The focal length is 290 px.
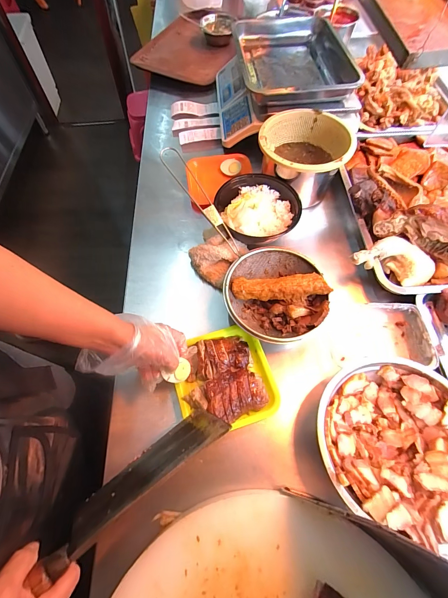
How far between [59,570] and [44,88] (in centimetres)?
274.7

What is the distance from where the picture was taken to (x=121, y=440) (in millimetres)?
522

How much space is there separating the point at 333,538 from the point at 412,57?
23.62 inches

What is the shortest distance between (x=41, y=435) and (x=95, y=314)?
0.15 m

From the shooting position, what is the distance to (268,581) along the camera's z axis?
1.114 ft

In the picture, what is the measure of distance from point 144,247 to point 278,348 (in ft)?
1.13

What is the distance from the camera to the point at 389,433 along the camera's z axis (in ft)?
1.40

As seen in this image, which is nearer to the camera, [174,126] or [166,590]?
[166,590]

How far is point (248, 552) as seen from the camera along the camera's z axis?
35.1 centimetres

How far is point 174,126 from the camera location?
812 millimetres

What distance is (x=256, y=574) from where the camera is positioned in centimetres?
34.2

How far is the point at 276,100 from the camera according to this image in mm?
656

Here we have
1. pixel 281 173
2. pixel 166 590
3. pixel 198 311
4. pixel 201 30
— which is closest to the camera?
pixel 166 590

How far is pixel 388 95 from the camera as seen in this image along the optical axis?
2.381 ft

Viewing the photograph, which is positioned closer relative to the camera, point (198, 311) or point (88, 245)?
point (198, 311)

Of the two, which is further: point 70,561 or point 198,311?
point 198,311

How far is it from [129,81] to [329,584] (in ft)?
7.72

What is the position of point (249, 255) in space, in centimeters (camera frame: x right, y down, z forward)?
(4.3, -8.0, 53.4)

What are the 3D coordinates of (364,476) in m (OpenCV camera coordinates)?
(0.177, 0.226, 0.383)

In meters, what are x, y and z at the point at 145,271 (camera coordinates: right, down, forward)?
(-0.163, -0.055, 0.579)

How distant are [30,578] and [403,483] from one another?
0.42 meters

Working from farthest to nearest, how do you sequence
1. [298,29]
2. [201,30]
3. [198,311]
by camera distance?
[201,30] > [298,29] > [198,311]

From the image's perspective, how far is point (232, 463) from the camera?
439mm
